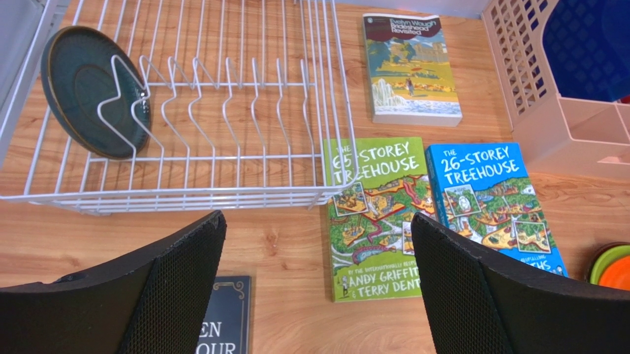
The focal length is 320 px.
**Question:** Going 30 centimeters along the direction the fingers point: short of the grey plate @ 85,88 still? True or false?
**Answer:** false

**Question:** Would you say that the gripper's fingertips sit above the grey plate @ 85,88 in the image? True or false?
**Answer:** False.

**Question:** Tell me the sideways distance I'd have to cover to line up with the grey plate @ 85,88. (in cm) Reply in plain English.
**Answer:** Roughly 24.6 centimeters to the left.

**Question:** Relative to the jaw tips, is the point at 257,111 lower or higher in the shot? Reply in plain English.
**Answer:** The point at 257,111 is higher in the shot.

